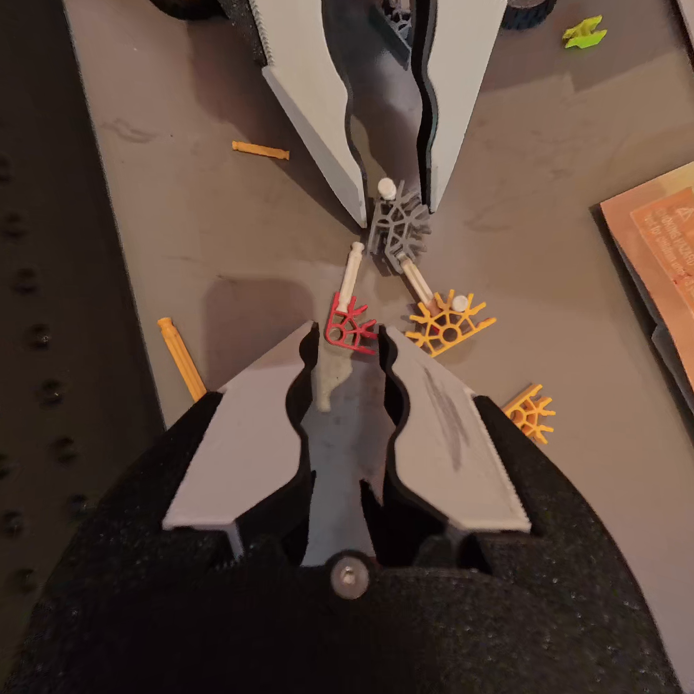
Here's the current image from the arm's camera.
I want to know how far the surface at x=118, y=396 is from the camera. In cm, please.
13.3 cm
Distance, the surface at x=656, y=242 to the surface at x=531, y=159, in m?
0.072 m
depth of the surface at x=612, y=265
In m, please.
0.169 m
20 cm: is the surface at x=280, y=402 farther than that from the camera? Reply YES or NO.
NO
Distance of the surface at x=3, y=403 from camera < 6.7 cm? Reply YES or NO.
NO
